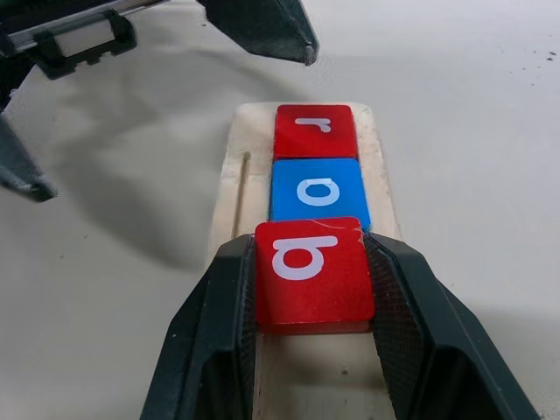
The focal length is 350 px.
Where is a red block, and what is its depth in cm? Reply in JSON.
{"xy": [313, 283], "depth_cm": 8.8}
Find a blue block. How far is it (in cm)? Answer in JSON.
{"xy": [304, 194], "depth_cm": 11.4}
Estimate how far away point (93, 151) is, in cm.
14.5
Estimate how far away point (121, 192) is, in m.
0.131
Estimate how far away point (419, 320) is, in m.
0.063
